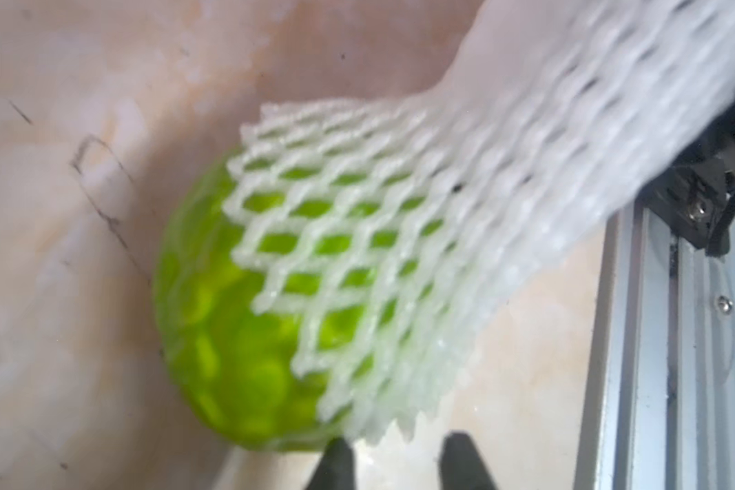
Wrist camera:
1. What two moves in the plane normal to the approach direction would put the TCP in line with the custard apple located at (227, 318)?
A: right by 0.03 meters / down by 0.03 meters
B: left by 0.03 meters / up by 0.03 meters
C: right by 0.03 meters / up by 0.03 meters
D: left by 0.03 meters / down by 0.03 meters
B
